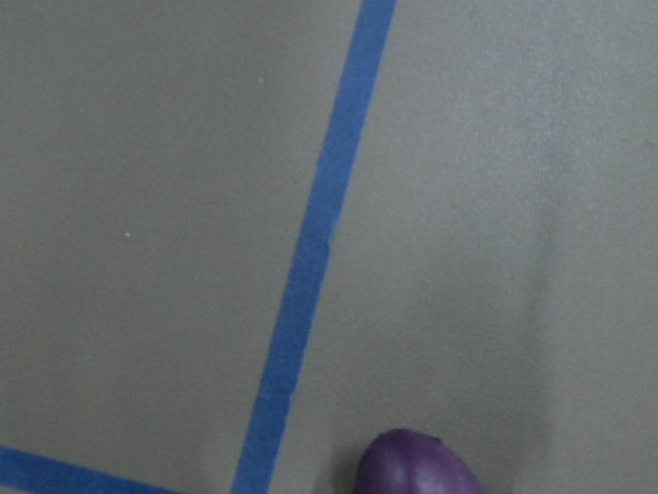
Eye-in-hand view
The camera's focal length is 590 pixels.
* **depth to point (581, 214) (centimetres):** 18
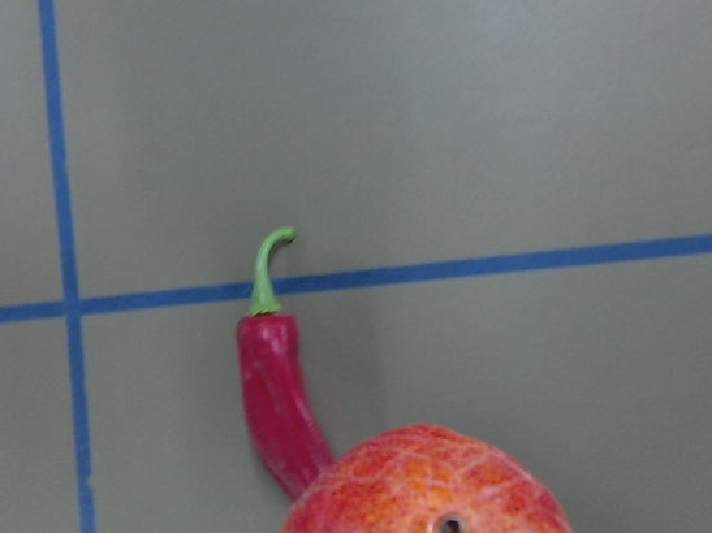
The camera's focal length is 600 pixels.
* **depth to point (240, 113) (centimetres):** 36
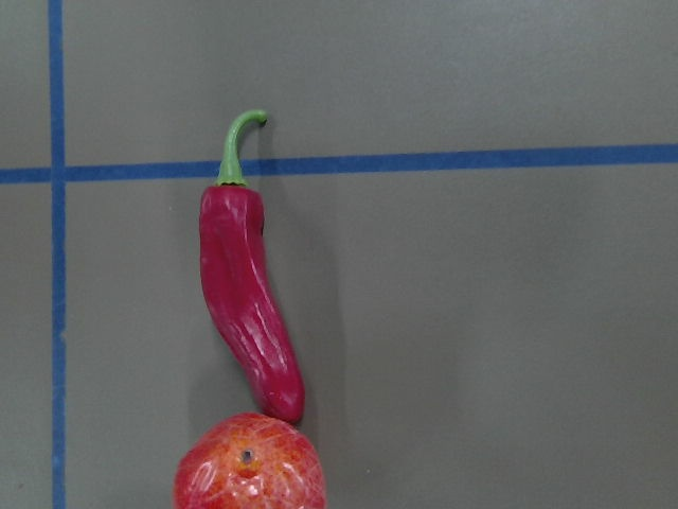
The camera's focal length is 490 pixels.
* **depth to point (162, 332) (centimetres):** 30
